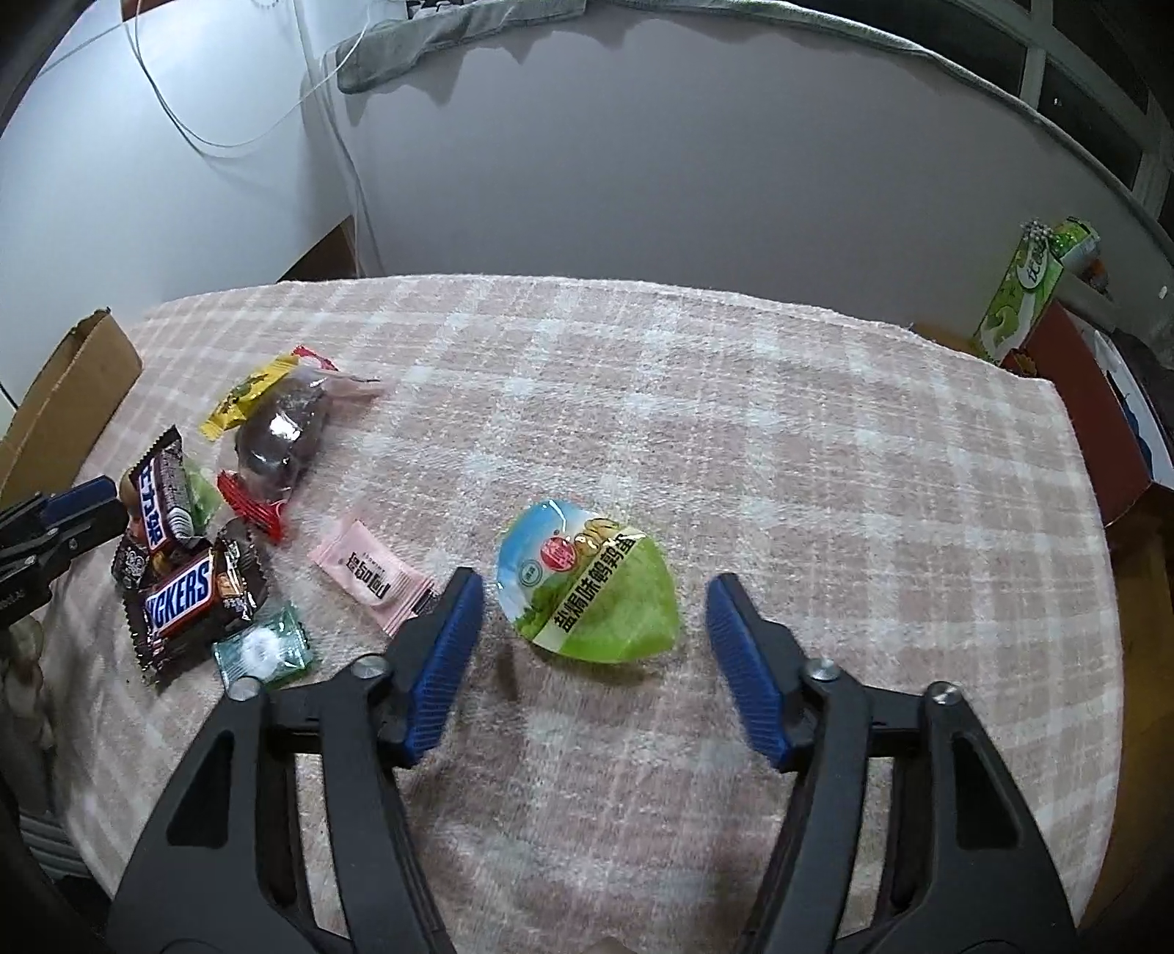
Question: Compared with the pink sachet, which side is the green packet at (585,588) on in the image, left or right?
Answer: Right.

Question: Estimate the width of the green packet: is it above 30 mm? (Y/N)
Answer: Y.

